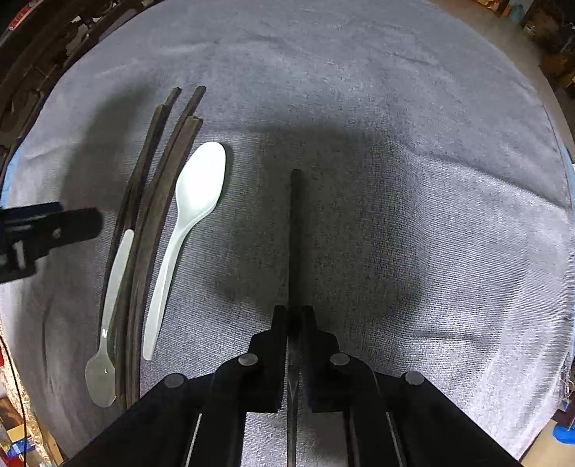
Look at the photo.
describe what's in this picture A black gripper is at a thin dark stick on grey fabric, with two white spoons and a few more dark sticks to the left and part of another black device at the left edge.
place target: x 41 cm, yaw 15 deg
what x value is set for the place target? The place target's x is 41 cm.
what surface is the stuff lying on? a grey cloth
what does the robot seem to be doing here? It seems to be picking up or placing a thin dark stick, maybe sorting the utensils.
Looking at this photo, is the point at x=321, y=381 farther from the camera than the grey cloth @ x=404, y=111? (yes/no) no
